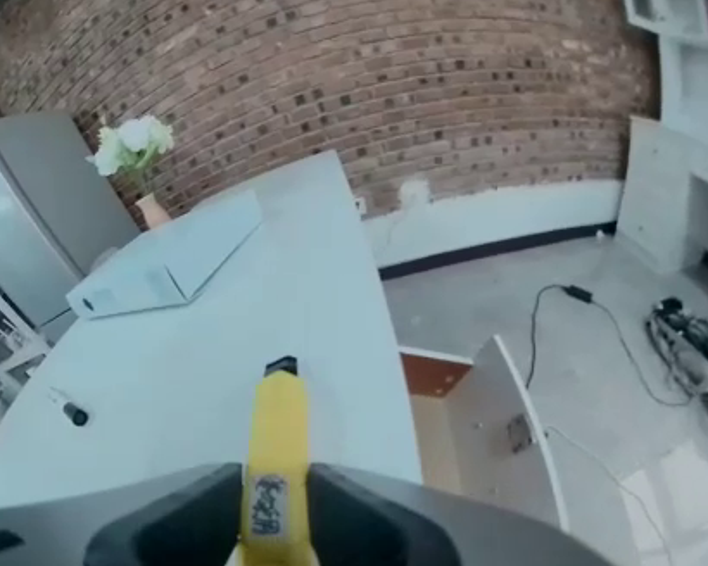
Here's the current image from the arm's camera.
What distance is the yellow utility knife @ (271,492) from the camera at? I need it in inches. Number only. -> 3.1
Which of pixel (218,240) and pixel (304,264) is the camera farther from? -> pixel (218,240)
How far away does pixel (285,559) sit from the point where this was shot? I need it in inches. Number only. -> 2.5
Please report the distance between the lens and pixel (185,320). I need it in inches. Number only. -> 9.7
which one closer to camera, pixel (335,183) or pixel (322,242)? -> pixel (322,242)
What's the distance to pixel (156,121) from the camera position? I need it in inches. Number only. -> 15.0
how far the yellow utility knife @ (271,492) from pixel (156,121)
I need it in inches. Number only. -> 23.7
